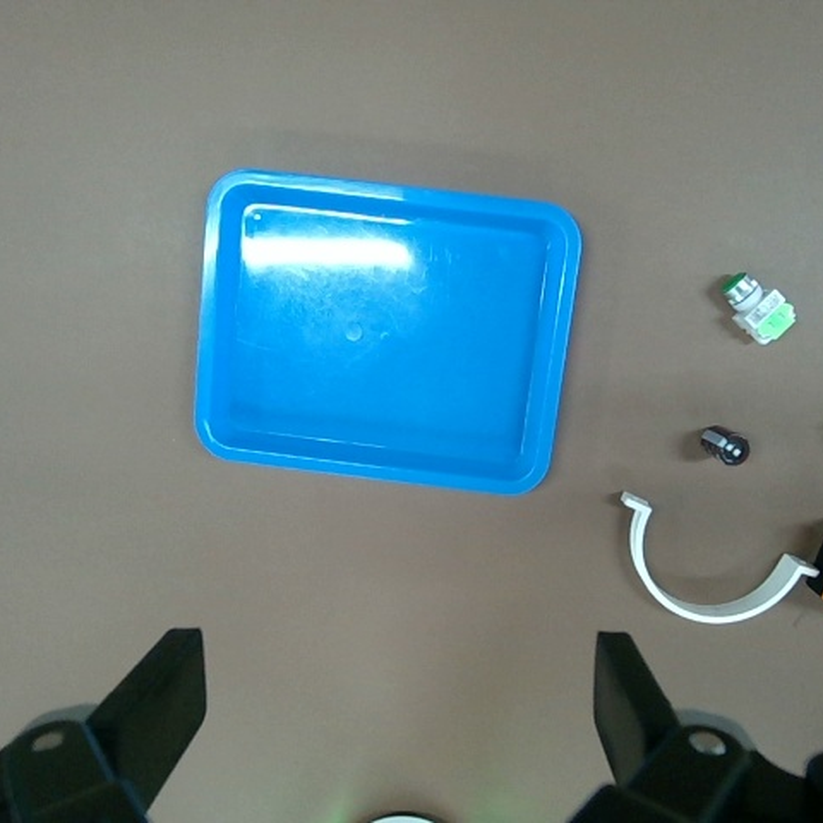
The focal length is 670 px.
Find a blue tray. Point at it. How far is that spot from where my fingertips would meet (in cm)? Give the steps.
Where the fingertips would meet: at (399, 670), depth ≈ 16.4 cm
Blue tray: at (384, 324), depth ≈ 62.4 cm
Ahead = object depth - fingertip depth = 62.4 - 16.4 = 46.0 cm
Right of the fingertips ≈ -4.2 cm
Down from the fingertips ≈ -15.0 cm
Total distance = √(ahead² + right² + down²) = √(46.0² + (-4.2)² + (-15.0)²) = 48.6 cm
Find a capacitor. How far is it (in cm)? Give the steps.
Position in the image: (731, 446)
Edges: (701, 433), (746, 455)
Span in the image = √((746 - 701)² + (455 - 433)²) = 50 px
Actual span ≈ 4.3 cm
Depth = focal length × actual span / span in the image = 670 × 4.3 / 50 = 57.6 cm
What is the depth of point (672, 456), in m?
0.636
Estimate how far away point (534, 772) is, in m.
0.696
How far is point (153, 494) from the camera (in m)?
0.661
